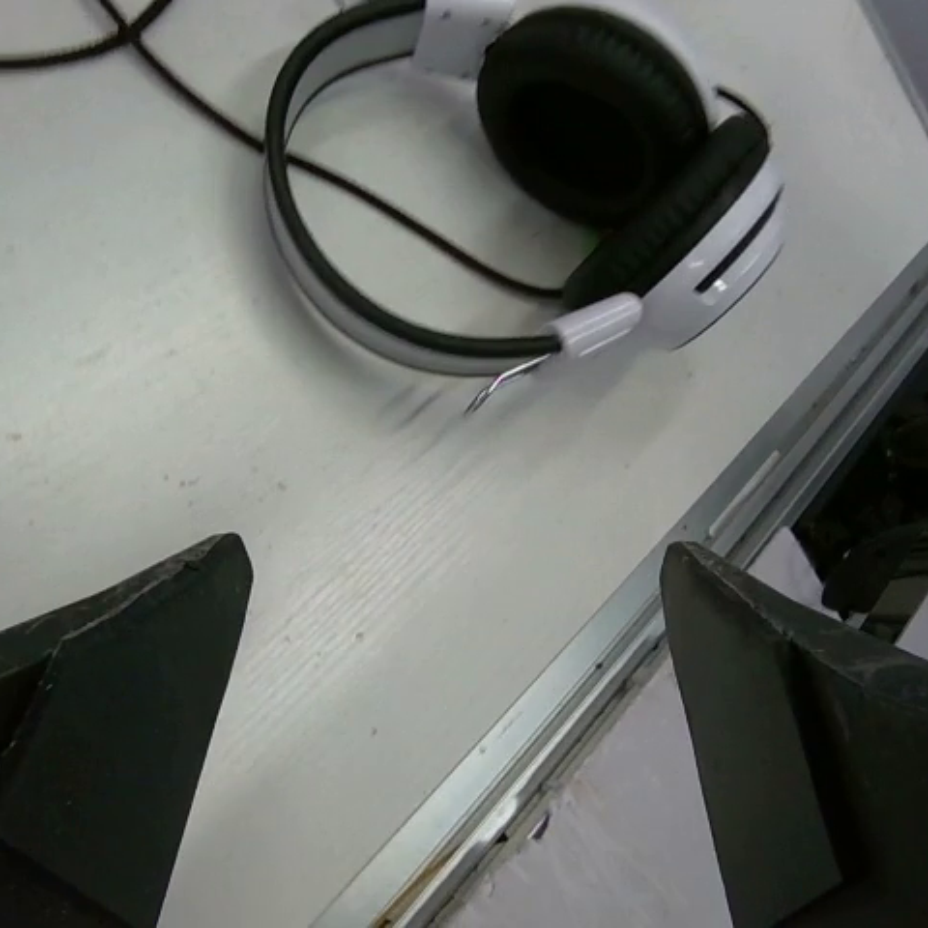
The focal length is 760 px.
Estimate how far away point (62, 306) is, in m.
0.253
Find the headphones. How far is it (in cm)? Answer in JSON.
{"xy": [606, 120], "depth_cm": 30.8}
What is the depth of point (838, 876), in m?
0.076
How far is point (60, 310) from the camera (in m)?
0.253
